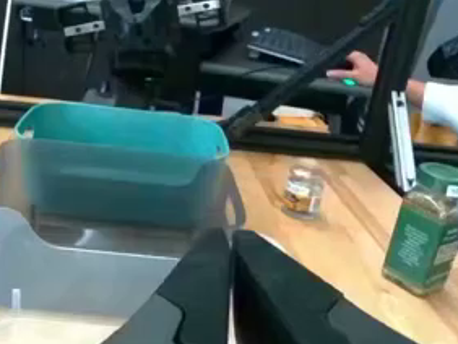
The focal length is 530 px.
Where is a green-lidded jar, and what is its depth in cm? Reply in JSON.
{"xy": [432, 221], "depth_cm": 43.4}
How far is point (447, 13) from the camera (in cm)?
144.1
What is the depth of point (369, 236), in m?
0.555
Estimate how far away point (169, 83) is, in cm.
110.7
